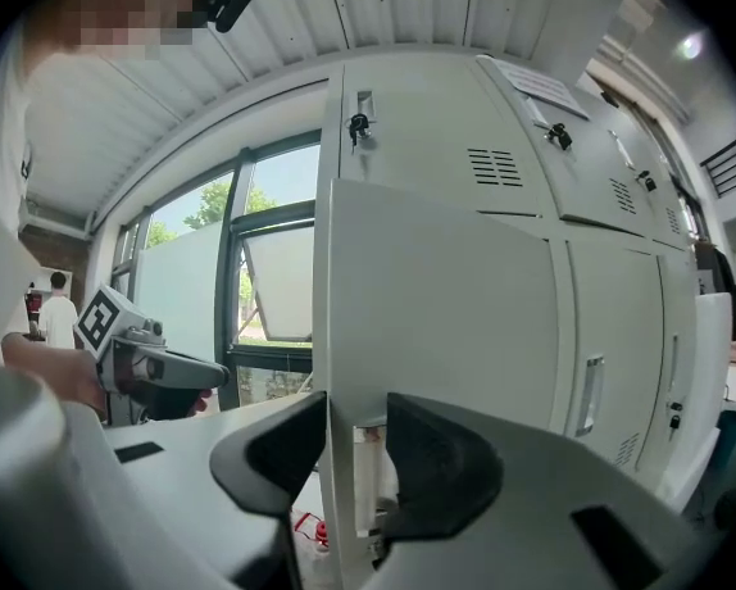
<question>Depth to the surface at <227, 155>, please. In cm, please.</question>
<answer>117.7 centimeters.</answer>
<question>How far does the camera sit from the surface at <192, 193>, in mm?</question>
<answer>1339 millimeters.</answer>
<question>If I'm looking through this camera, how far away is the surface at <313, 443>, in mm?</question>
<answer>78 millimeters.</answer>
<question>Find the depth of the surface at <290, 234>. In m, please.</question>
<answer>1.147 meters.</answer>
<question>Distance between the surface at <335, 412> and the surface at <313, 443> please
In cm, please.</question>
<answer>2.1 centimeters.</answer>
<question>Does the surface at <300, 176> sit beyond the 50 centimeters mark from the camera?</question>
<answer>Yes.</answer>
